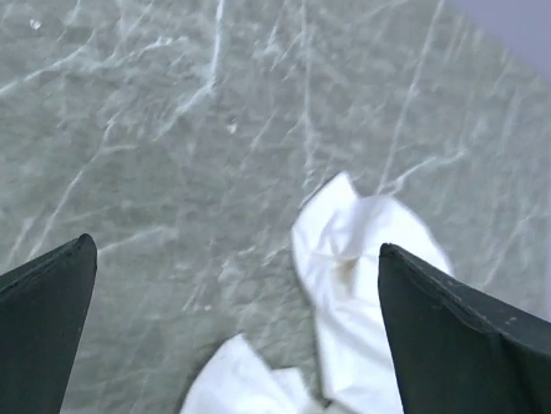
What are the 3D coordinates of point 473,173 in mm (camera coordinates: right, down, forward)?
(267, -45, 668)

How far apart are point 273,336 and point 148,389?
0.124 m

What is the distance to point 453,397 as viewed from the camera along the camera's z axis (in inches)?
3.73

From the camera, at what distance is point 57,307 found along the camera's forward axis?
0.120 m

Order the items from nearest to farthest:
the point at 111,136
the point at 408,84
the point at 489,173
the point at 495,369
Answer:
1. the point at 495,369
2. the point at 111,136
3. the point at 408,84
4. the point at 489,173

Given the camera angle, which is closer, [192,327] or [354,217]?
[192,327]

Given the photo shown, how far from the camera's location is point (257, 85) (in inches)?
17.91

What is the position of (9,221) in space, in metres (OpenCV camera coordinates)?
(-0.181, 0.010, 0.323)

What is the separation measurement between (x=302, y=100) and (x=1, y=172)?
282mm

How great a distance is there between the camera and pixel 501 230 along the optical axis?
70.4 cm

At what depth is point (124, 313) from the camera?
0.368 meters

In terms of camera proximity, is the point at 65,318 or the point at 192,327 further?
the point at 192,327

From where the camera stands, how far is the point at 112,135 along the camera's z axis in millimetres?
369

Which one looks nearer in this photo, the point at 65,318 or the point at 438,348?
the point at 438,348

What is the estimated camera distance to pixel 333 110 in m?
0.514

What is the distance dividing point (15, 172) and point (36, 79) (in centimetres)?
6.9

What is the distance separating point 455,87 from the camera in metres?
0.654

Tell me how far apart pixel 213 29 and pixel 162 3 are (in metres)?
0.051

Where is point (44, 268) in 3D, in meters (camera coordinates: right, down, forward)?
(-0.055, 0.015, 0.115)

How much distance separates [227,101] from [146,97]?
0.254ft

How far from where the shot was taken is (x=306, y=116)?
1.608ft

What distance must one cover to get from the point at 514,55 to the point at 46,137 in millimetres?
699

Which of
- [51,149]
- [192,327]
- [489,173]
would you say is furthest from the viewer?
[489,173]
